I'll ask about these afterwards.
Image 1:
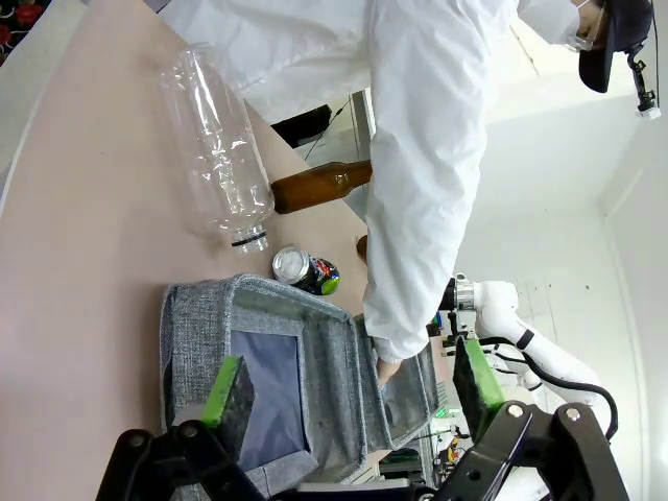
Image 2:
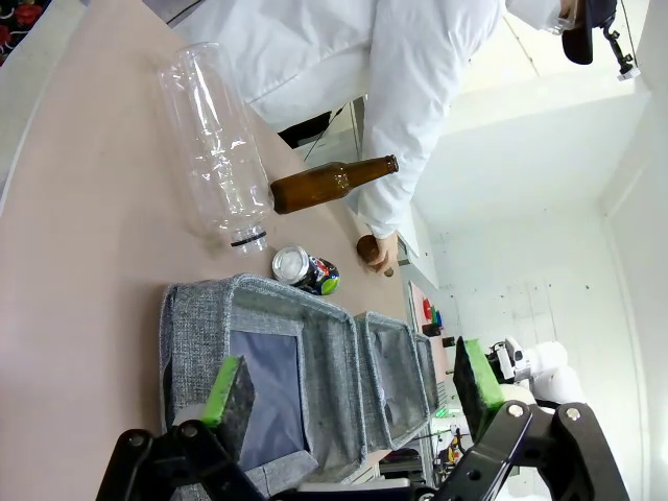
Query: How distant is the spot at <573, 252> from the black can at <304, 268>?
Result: ~3.66 m
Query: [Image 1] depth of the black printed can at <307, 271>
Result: The black printed can at <307, 271> sits about 0.50 m away.
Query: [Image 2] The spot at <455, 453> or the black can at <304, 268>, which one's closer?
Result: Looks like the black can at <304, 268>.
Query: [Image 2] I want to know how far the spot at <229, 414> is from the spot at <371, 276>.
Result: Around 0.86 m, point to point.
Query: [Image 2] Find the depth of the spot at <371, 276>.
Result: I'd estimate 0.96 m.
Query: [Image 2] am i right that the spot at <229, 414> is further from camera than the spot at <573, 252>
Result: No.
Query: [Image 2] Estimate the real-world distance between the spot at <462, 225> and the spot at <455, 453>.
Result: roughly 2.21 m
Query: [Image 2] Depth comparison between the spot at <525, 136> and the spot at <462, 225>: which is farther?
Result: The spot at <462, 225> is further away.
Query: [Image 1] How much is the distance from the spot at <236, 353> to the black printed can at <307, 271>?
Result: They're about 0.15 m apart.
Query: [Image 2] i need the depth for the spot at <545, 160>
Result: Somewhere near 2.41 m.
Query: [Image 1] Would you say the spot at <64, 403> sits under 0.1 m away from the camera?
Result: No.
